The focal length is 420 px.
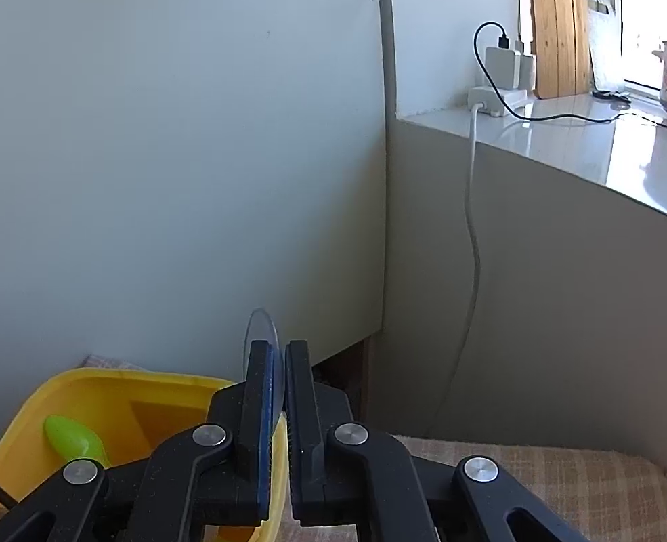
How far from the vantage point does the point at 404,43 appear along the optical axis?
407 mm

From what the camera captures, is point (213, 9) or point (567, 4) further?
point (567, 4)

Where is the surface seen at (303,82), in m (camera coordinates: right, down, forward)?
(-0.025, -0.181, 0.371)

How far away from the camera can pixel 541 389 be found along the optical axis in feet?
1.295

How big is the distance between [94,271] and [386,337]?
426 millimetres

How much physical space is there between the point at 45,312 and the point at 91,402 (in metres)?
0.169

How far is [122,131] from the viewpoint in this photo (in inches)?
11.50

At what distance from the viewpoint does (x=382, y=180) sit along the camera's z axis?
49.3cm

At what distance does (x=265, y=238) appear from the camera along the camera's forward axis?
42.9 centimetres

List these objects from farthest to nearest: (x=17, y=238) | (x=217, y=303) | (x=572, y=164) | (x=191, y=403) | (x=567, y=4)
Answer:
(x=567, y=4), (x=217, y=303), (x=572, y=164), (x=17, y=238), (x=191, y=403)

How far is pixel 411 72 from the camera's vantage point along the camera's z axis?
1.412 feet

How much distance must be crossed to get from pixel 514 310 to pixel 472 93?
0.889 feet

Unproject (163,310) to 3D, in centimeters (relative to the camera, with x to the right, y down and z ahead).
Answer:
(-16.8, 4.1, 39.1)

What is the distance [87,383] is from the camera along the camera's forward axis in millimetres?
199

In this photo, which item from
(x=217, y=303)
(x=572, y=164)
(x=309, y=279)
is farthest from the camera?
(x=309, y=279)

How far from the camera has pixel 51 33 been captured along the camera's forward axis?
22.0 cm

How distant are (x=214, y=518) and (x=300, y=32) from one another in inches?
15.22

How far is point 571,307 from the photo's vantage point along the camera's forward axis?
341mm

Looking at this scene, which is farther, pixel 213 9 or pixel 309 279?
pixel 309 279

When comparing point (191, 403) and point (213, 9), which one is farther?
point (213, 9)

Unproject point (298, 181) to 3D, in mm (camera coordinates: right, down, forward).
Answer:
(-35, -92, 422)

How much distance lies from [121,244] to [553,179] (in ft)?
1.258

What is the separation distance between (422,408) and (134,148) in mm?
512
